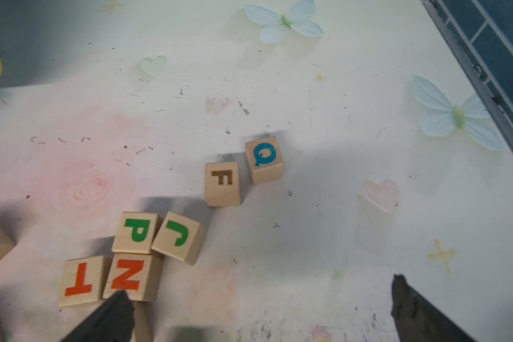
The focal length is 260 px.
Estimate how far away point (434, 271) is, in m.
0.23
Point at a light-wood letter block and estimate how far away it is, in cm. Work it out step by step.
Pixel: (85, 273)
Opposite edges: (62, 277), (103, 285)
Size in pixels = √((103 - 62)² + (285 - 277)²) = 42 px
Real size ≈ 3.1 cm
Distance = focal length × real size / size in pixels = 260 × 3.1 / 42 = 19.2 cm
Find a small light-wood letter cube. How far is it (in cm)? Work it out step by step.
Pixel: (221, 173)
Opposite edges: (221, 163), (223, 206)
Size in pixels = √((223 - 221)² + (206 - 163)²) = 43 px
Real size ≈ 3.6 cm
Distance = focal length × real size / size in pixels = 260 × 3.6 / 43 = 21.8 cm
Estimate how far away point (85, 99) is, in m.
0.31
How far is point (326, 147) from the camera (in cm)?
28.4
